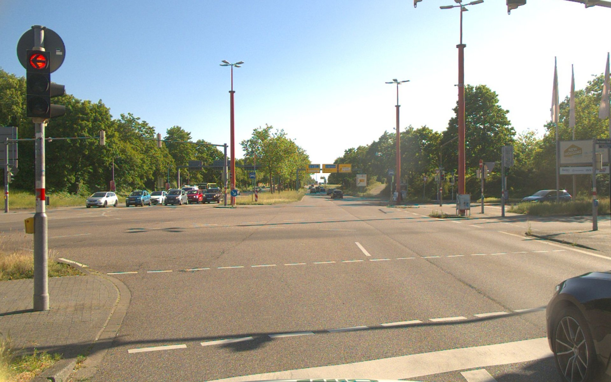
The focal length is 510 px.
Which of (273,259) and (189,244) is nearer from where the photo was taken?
(273,259)

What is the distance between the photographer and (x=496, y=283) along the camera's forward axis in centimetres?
877

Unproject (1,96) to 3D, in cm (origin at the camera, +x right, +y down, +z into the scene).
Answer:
(-4571, -1293, 7607)

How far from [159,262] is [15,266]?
2.80m

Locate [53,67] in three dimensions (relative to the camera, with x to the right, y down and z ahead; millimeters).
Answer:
(-3357, -1497, 6707)

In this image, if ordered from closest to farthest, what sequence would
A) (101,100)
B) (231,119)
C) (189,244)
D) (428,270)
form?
(428,270), (189,244), (231,119), (101,100)

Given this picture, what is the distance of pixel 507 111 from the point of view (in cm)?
6768

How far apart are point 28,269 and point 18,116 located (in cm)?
7535

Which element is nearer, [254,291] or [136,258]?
[254,291]

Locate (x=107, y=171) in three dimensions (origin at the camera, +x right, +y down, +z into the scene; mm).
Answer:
(-30534, -2418, 77348)

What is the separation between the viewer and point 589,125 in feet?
193

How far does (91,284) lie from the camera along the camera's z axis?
8.64 meters

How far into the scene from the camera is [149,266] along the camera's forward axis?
1060 cm

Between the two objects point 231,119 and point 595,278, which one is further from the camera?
point 231,119

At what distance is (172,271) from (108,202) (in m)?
43.4

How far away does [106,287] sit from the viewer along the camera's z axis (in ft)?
27.6

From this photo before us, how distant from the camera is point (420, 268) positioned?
411 inches

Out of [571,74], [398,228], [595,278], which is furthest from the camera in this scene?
[571,74]

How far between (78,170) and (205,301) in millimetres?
66416

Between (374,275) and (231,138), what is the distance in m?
39.8

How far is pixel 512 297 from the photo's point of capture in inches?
304

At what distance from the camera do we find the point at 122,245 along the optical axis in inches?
554

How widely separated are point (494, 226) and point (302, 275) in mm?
14942
